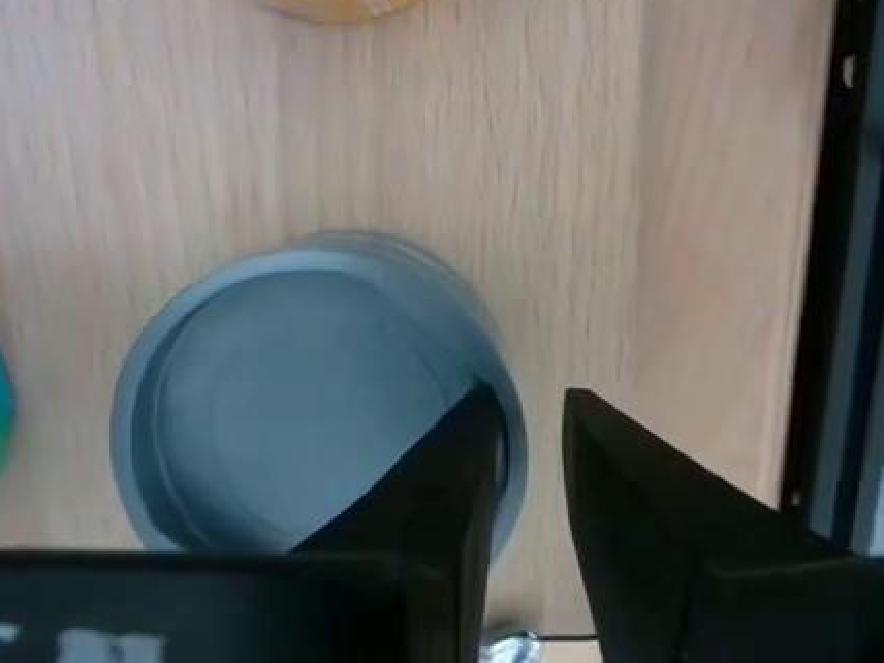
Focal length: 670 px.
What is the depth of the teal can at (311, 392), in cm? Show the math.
Real span ~ 7.1 cm
Opposite edges: (118, 382), (518, 404)
Span in pixels = sqrt((518 - 118)**2 + (404 - 382)**2) = 401 px
Depth = focal length * real span / span in pixels = 670 * 7.1 / 401 = 11.9 cm
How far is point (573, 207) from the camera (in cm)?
13.0
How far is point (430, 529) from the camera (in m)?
0.06
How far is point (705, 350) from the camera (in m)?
0.19
